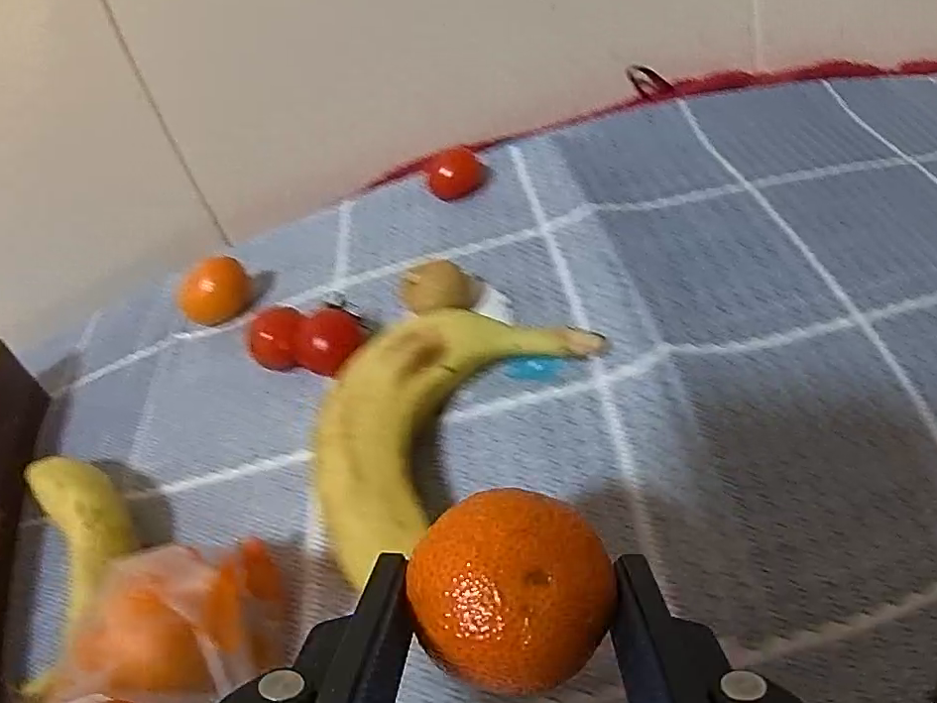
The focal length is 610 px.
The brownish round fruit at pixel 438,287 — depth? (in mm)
Around 239mm.
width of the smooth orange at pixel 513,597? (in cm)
Around 3.8cm.
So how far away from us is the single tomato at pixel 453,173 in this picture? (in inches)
Around 12.3in.
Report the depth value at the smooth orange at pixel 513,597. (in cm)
Around 10.0cm.
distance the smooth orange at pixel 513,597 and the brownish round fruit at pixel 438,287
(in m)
Around 0.163m.
